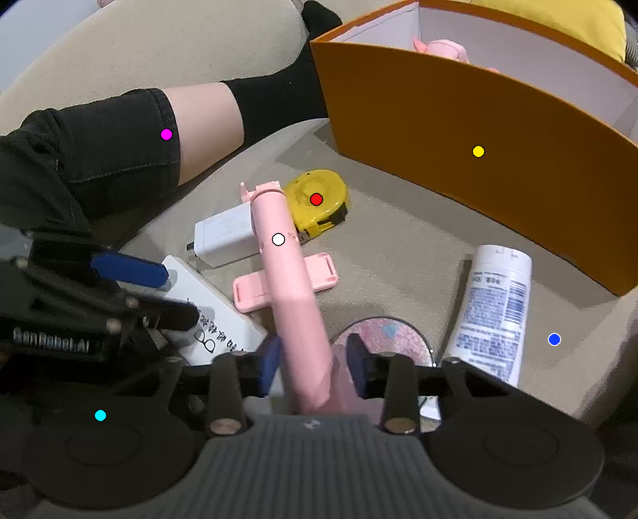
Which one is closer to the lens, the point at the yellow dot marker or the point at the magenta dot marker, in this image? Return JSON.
{"value": "point at the yellow dot marker"}
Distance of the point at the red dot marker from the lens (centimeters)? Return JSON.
{"value_cm": 23.3}
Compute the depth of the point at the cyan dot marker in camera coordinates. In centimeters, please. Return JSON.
{"value_cm": 4.8}
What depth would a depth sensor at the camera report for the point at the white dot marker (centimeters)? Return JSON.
{"value_cm": 19.5}
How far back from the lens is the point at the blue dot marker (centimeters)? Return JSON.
{"value_cm": 15.3}
